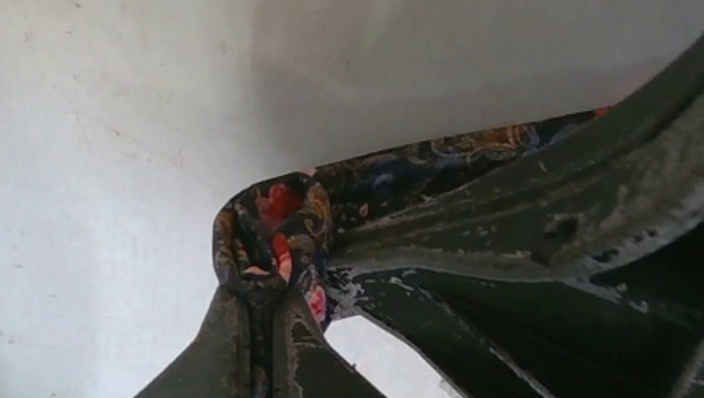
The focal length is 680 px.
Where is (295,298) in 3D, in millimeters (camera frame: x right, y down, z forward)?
(-11, 19, 130)

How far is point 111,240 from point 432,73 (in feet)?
0.369

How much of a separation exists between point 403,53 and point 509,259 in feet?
0.251

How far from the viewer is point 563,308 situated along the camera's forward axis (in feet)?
0.393

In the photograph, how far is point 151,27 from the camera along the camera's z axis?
17.3cm

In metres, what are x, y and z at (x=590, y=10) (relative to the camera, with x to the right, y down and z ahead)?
(0.053, -0.043, 0.161)

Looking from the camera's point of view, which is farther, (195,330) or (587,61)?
(195,330)

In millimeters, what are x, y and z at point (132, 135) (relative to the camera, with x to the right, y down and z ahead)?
(-63, -18, 190)

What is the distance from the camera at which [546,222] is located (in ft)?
0.357

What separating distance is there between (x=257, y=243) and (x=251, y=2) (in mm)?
60

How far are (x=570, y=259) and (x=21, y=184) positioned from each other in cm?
17.0

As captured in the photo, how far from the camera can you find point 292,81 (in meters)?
0.177

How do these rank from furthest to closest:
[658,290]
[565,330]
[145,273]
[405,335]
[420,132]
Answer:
[145,273]
[420,132]
[405,335]
[565,330]
[658,290]

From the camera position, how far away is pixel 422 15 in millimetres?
165

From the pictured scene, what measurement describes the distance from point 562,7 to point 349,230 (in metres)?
0.071

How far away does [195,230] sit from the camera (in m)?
0.206

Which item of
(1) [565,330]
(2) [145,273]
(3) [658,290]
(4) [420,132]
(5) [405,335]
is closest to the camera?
(3) [658,290]

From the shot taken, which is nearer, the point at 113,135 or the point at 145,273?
the point at 113,135

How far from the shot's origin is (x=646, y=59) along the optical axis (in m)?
0.166

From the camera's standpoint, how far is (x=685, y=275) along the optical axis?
0.097m

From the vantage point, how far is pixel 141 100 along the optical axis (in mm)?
184

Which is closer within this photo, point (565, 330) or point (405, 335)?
point (565, 330)
